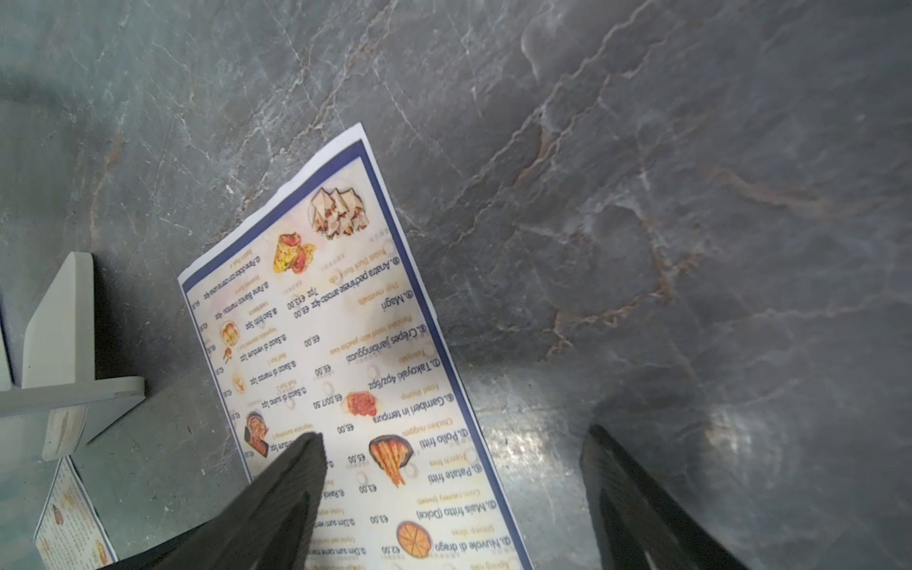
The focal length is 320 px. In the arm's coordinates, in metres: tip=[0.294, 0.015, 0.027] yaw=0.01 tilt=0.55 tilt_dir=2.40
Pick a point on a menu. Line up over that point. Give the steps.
Menu: pixel (315, 319)
Spot straight below the gripper: (473, 424)
Gap right in the picture ~ -0.074 m
Gap up in the picture ~ 0.029 m
Picture right, in the arm's axes = (cos(yaw), sin(yaw)) = (cos(0.01), sin(0.01)) = (1.000, 0.010)
Picture up, in the arm's axes = (-sin(yaw), cos(yaw)) = (-0.010, 1.000)
Move = gap right * picture right + gap up * picture up = -0.074 * (1.000, 0.010) + 0.029 * (-0.010, 1.000) = (-0.074, 0.028) m
Goal = tip + move = (0.294, 0.015) + (-0.074, 0.028) = (0.220, 0.043) m
Distance to move = sqrt((-0.074)**2 + 0.028**2) = 0.079 m
Already lined up (within 0.02 m)? 0.079 >= 0.02, so no
